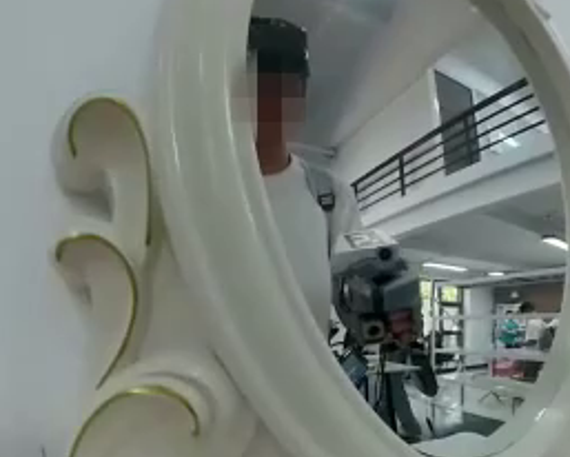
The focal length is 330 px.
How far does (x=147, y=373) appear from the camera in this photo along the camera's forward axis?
5.36 inches

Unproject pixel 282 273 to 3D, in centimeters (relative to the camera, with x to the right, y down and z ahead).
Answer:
(-0.1, 2.2, 16.6)

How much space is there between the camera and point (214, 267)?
0.157 m

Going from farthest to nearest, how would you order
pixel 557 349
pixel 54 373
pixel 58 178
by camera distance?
pixel 557 349
pixel 58 178
pixel 54 373

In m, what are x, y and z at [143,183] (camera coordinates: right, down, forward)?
(-0.064, -0.023, 0.156)

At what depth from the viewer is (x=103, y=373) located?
0.433ft

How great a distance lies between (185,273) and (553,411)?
14.90 inches

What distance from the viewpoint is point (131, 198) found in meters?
0.154

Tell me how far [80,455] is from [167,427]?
4.3 centimetres

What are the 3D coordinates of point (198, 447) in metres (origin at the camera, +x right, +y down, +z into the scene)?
(-0.045, 0.099, 0.134)

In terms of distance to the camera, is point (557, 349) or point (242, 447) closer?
point (242, 447)

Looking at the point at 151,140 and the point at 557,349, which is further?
the point at 557,349

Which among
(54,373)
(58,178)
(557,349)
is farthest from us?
(557,349)

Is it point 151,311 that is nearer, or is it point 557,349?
point 151,311

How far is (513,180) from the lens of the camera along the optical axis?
3.604 m

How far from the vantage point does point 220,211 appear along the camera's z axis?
164 millimetres

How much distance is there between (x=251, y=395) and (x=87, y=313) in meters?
0.084

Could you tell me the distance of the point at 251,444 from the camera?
14.0 centimetres

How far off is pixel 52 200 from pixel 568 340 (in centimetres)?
48.9

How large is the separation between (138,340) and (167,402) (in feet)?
0.102

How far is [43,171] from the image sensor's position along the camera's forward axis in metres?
0.149

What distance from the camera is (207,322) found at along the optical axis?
150 millimetres

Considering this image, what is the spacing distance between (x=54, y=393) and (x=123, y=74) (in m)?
0.153
